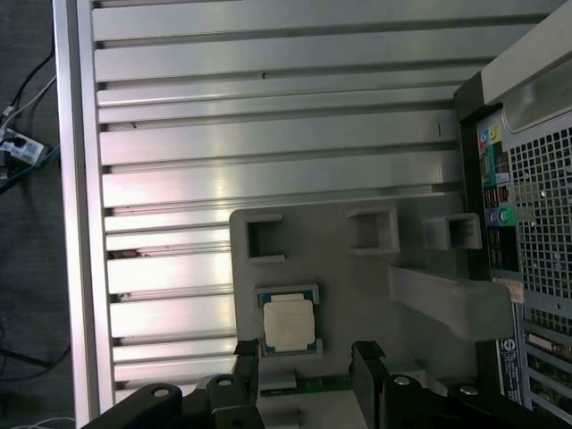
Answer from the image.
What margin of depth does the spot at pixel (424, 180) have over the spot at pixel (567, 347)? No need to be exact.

9 cm

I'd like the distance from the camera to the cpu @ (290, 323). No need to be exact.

30 cm

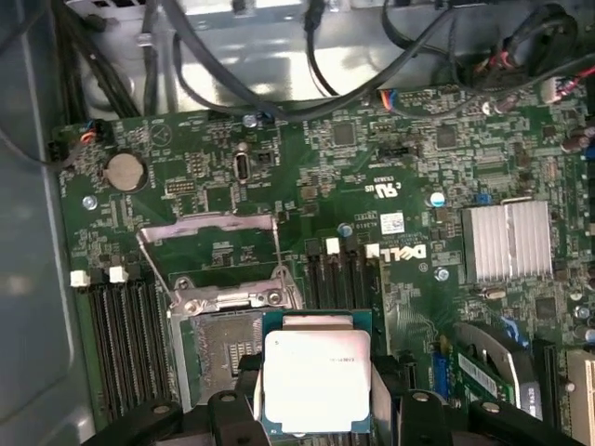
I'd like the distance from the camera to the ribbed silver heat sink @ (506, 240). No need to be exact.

20 cm

